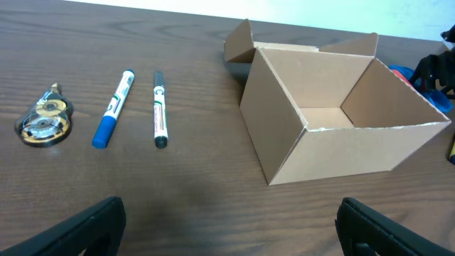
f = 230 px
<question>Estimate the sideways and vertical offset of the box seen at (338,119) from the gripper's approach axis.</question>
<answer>17.8 centimeters right; 7.9 centimeters down</answer>
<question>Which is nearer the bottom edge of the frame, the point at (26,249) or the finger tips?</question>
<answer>the point at (26,249)</answer>
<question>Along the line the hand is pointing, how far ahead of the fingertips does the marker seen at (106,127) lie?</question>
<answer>16.4 centimeters</answer>
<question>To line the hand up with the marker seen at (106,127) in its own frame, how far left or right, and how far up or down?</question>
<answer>13.9 centimeters left; 4.2 centimeters down</answer>
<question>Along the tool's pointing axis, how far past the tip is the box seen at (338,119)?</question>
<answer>27.2 centimeters</answer>
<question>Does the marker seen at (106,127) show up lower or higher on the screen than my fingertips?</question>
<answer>higher</answer>
